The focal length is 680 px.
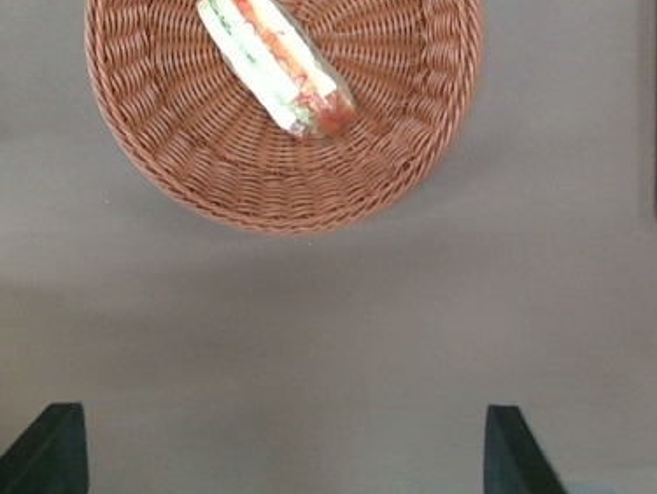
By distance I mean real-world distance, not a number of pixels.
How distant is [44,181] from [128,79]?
0.420ft

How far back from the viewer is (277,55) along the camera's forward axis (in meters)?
0.46

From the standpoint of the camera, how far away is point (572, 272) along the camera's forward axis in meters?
0.61

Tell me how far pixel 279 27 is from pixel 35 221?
0.29 metres

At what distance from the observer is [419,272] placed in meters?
0.61

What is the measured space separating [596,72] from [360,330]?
30.4 cm

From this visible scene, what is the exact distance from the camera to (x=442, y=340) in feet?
2.07

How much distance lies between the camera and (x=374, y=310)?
622 millimetres

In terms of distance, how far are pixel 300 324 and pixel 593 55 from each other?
34.4 cm

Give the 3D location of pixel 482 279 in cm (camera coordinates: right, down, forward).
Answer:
(13.9, 2.8, 61.2)

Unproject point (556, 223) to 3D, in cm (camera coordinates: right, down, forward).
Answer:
(20.1, -2.1, 59.6)

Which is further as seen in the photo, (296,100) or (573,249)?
(573,249)

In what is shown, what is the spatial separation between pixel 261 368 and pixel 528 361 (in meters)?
0.25

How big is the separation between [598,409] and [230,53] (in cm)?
47.5

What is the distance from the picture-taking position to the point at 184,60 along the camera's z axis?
0.54m

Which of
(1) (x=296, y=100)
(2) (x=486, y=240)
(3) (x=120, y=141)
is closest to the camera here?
(1) (x=296, y=100)

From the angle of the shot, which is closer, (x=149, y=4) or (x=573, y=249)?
(x=149, y=4)

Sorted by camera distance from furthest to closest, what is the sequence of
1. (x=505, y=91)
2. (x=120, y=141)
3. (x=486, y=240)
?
(x=486, y=240) → (x=505, y=91) → (x=120, y=141)

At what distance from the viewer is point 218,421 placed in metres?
0.66

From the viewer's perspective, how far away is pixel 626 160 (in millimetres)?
578

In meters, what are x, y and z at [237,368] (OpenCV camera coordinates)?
(-0.084, 0.112, 0.640)

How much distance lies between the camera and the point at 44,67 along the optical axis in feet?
1.81

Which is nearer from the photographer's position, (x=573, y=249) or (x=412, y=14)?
(x=412, y=14)
